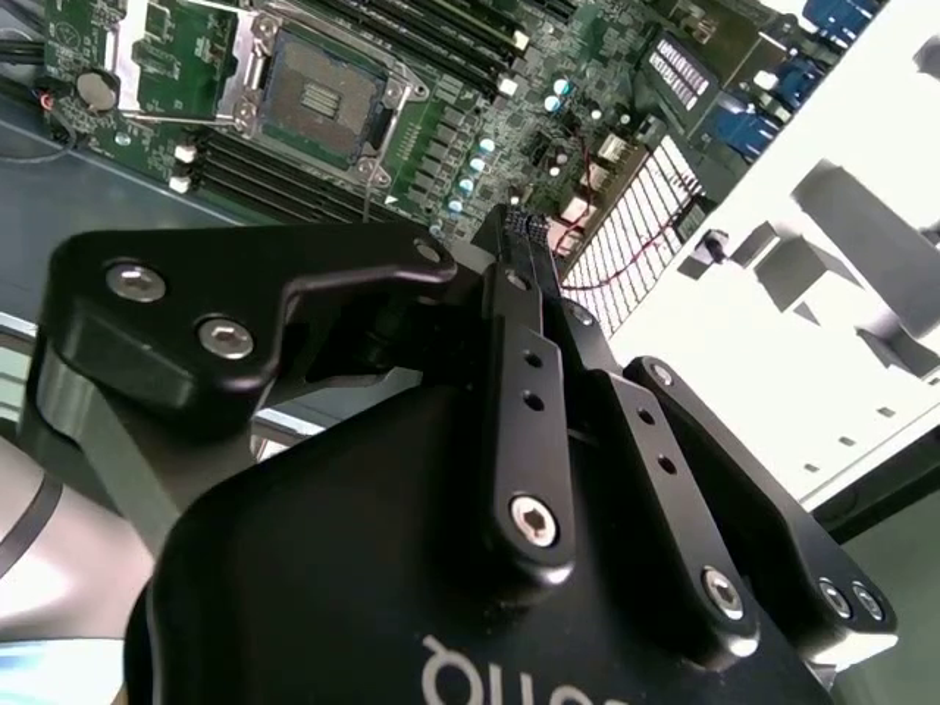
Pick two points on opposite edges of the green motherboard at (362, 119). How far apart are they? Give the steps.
Physical span ≈ 31.7 cm
Edges: (68, 119), (627, 119)
Span in the image = 627 − 68 = 559 px
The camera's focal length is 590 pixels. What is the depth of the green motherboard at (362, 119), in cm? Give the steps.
Depth = focal length × physical span ÷ span in the image = 590 × 31.7 ÷ 559 = 33.5 cm
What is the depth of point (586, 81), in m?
0.307
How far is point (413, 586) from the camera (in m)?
0.064
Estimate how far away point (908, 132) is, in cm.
32.6
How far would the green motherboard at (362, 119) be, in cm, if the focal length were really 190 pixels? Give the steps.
Depth = focal length × physical span ÷ span in the image = 190 × 31.7 ÷ 559 = 10.8 cm
